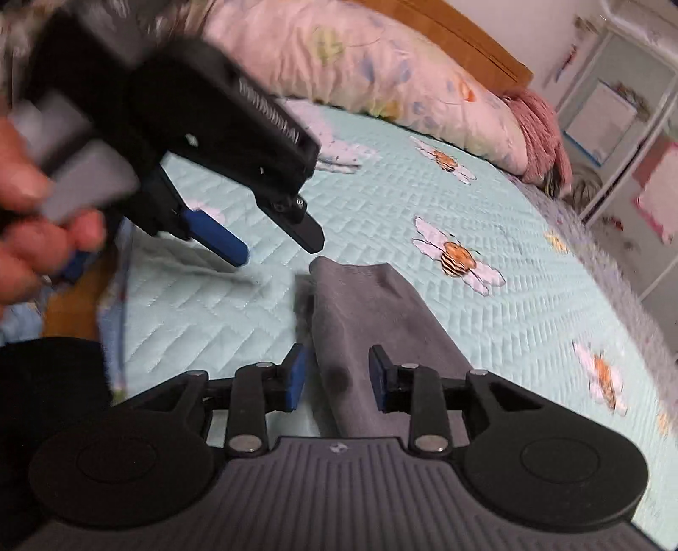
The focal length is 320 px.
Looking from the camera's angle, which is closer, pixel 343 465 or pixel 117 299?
pixel 343 465

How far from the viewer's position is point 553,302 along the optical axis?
0.440 metres

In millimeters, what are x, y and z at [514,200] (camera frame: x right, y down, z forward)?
(476, -208, 753)

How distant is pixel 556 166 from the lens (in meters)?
1.106

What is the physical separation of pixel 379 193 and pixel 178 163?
0.862 ft

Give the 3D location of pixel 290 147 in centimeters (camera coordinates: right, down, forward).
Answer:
(-2.0, -5.0, 11.5)

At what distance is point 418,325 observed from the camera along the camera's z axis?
0.215m

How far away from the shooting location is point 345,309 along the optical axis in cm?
20.1

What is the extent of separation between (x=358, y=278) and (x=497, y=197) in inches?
24.62

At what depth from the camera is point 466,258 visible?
39.9 cm

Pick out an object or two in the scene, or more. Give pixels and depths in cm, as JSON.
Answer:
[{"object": "green quilt", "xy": [529, 305], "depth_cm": 39.0}, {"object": "grey garment", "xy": [373, 321], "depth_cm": 20.6}]

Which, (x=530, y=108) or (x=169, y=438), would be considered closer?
(x=169, y=438)

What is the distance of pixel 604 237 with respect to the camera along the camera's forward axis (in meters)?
1.686

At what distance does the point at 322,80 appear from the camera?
1.773 feet

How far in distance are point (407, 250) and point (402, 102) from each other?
19.01 inches

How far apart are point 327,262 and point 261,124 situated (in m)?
0.138

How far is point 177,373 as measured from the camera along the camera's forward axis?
0.519 ft

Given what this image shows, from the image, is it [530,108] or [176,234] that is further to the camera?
[530,108]
